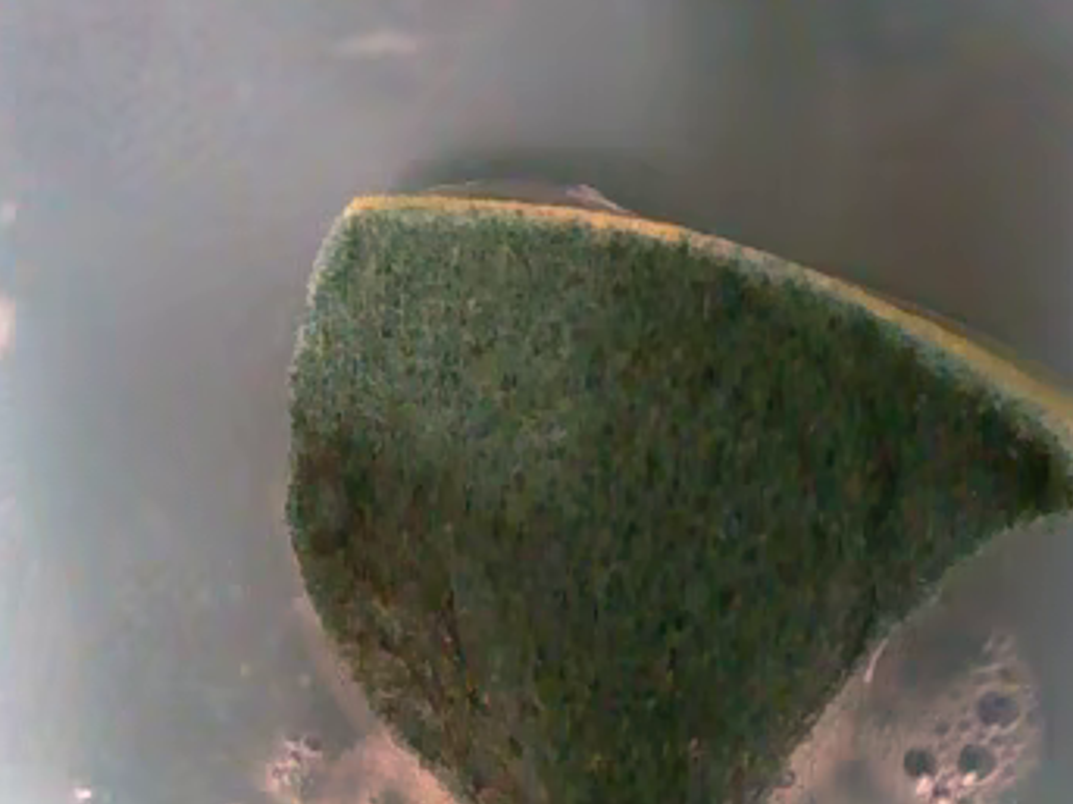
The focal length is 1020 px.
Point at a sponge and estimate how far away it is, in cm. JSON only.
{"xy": [617, 555], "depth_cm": 8.3}
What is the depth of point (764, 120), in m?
0.088
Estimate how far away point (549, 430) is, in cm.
8.4
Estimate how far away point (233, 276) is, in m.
0.092
